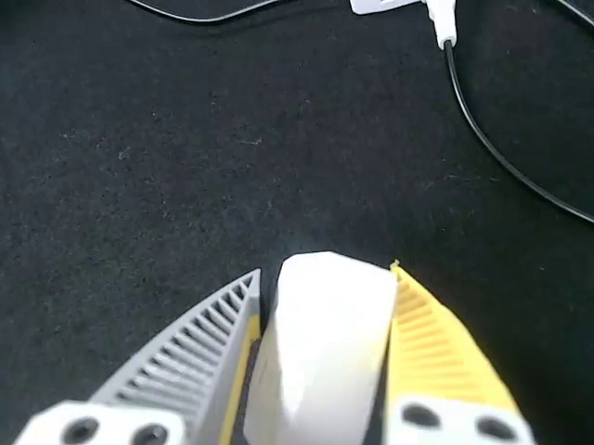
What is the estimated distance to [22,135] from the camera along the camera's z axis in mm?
237

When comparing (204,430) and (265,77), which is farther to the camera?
(265,77)

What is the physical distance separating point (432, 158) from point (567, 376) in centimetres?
8.9

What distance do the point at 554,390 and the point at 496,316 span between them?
0.089 ft

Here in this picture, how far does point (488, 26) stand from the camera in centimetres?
18.8

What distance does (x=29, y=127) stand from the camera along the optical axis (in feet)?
0.783

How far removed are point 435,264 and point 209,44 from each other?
0.534ft

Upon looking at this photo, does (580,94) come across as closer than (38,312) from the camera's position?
Yes

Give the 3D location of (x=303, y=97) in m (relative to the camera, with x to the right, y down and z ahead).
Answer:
(0.008, -0.057, 0.198)

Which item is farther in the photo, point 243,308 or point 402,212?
point 402,212

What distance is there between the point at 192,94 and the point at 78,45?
3.71 inches

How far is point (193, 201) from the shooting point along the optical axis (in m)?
0.192

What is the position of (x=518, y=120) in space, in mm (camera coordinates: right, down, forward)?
(92, -39, 168)

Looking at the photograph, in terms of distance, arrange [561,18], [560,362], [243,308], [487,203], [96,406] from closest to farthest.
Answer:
[96,406], [243,308], [560,362], [487,203], [561,18]

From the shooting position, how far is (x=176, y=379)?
0.086 metres

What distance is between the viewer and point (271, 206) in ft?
0.596

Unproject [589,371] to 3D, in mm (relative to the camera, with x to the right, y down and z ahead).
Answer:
(95, 48, 132)

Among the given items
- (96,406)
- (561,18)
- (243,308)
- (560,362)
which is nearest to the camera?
(96,406)

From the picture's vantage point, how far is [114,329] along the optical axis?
7.04 inches

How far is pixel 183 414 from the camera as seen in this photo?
0.255 feet

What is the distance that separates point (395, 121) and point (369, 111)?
0.013 metres

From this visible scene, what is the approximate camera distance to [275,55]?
21.3 cm

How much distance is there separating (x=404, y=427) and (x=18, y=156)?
0.242 metres
